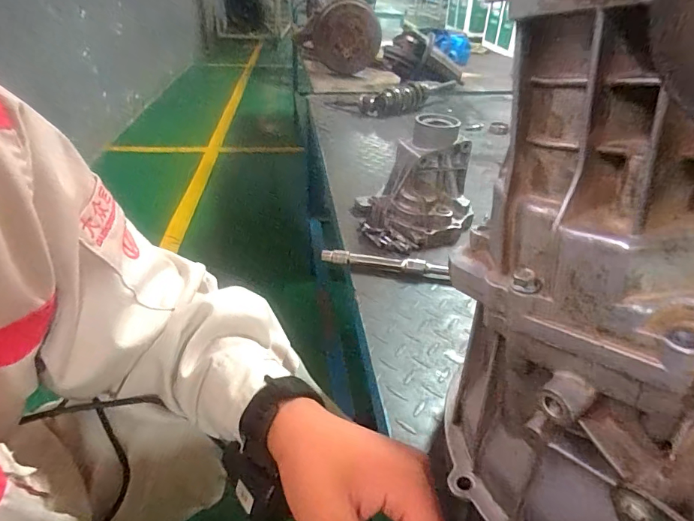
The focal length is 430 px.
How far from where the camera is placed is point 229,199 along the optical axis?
236.8 cm

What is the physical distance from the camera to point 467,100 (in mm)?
1326

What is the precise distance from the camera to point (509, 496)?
301 millimetres

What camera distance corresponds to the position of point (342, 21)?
1.494 m

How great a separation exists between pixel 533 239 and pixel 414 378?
0.265m

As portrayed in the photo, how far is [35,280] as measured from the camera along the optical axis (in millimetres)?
249

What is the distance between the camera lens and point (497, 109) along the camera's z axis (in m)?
1.256

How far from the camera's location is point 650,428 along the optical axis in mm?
212

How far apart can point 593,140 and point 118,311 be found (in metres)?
0.324

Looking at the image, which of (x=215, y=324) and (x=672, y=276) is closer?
(x=672, y=276)

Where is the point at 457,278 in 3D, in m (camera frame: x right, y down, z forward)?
(0.075, 0.012, 0.295)

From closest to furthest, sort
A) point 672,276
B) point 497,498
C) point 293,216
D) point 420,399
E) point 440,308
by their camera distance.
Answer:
point 672,276
point 497,498
point 420,399
point 440,308
point 293,216

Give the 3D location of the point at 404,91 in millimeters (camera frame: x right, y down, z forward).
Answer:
(161, -469, 1204)

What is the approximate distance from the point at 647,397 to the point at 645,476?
1.71 inches

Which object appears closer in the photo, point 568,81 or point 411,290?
point 568,81

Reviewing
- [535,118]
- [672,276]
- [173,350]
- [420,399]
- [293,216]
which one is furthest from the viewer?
[293,216]

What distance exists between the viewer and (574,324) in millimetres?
222

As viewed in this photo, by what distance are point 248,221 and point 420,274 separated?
183.5cm

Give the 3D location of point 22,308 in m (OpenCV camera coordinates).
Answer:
(-0.186, 0.028, 0.247)

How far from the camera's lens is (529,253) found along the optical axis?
0.246m

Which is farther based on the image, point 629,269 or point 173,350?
point 173,350

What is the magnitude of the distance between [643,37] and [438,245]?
504mm
